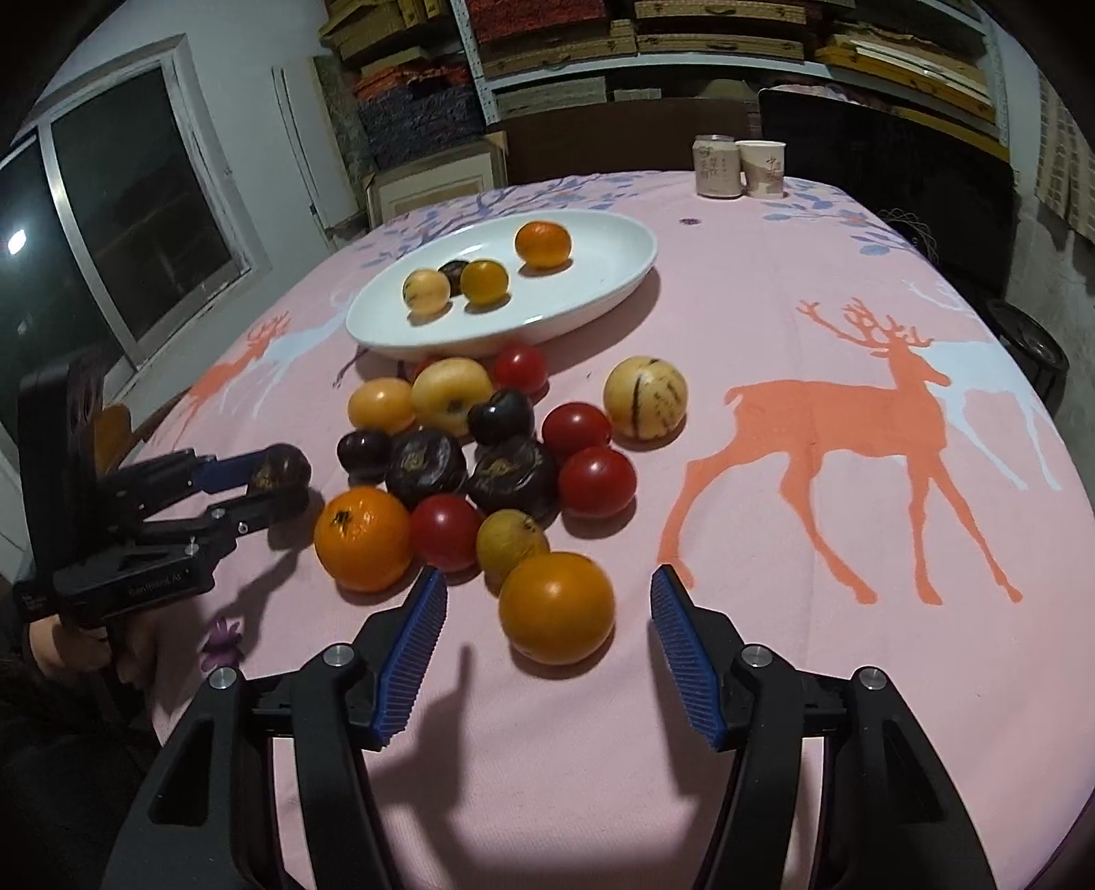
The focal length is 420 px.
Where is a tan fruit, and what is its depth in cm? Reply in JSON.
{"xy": [644, 391], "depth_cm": 17.9}
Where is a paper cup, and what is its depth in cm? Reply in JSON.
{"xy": [762, 159], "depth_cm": 39.4}
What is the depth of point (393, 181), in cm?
131.1
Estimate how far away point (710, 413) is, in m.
0.199
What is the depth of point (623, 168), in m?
1.123
